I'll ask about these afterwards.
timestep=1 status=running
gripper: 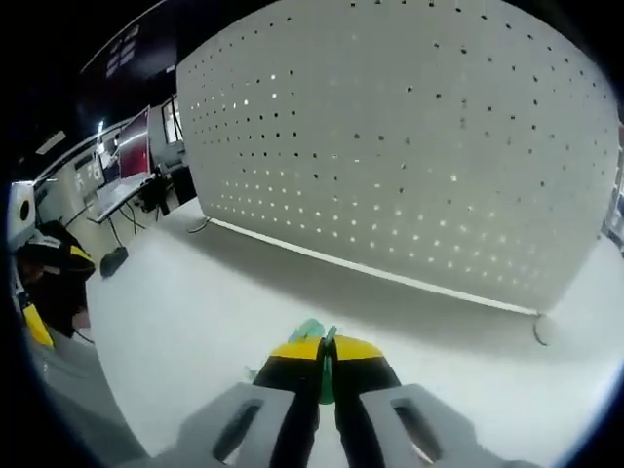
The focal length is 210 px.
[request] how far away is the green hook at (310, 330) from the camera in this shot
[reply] 8.1 inches
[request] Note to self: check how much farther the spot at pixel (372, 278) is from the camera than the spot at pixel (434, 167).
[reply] 4.2 inches
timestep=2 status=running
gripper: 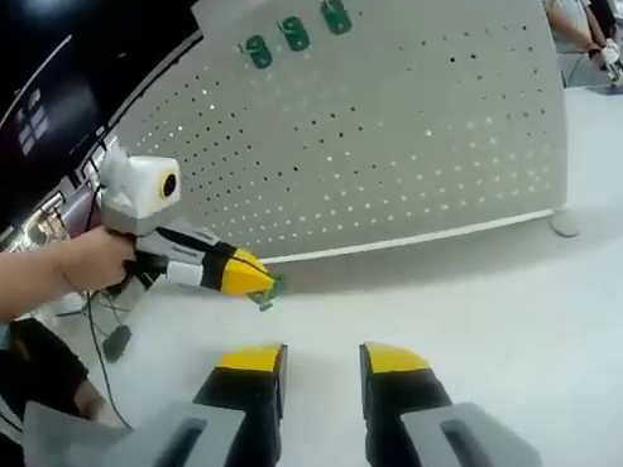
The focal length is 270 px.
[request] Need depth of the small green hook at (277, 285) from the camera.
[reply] 9.7 inches
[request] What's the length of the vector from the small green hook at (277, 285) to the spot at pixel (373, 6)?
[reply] 12.0 inches
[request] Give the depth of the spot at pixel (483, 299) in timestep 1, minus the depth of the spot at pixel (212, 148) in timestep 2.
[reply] -6.1 inches
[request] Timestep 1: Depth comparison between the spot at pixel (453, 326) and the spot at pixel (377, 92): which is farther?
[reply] The spot at pixel (453, 326)
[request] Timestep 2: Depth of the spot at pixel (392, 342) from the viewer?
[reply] 10.1 inches
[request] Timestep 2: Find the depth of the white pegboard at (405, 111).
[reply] 10.4 inches
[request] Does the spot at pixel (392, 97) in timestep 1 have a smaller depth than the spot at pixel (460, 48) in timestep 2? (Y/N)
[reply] Y
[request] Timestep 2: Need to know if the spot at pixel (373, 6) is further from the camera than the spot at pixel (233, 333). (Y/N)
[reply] N
